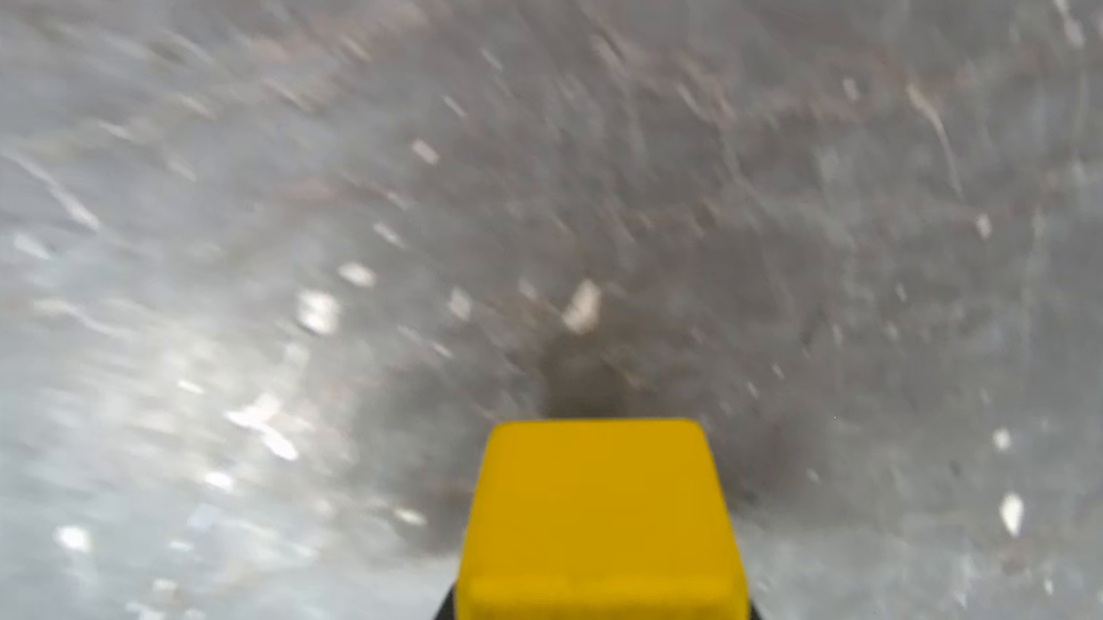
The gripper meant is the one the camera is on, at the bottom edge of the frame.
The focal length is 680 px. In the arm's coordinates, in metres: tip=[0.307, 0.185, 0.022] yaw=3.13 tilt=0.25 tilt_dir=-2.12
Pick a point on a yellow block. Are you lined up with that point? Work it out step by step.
Yellow block: at (601, 581)
Spot straight below the gripper: (621, 614)
Gap right in the picture ~ -0.005 m
Gap up in the picture ~ 0.024 m
Picture right, in the arm's axes = (cos(yaw), sin(yaw)) = (cos(3.13), sin(3.13)) = (-1.000, 0.012)
Picture up, in the arm's axes = (-sin(yaw), cos(yaw)) = (-0.012, -1.000)
Move = gap right * picture right + gap up * picture up = -0.005 * (-1.000, 0.012) + 0.024 * (-0.012, -1.000) = (0.005, -0.024) m
New position = tip + move = (0.307, 0.185) + (0.005, -0.024) = (0.312, 0.161) m
Length of the move = sqrt(0.005**2 + (-0.024)**2) = 0.025 m
Lined up (within 0.02 m)? 0.025 >= 0.02, so no
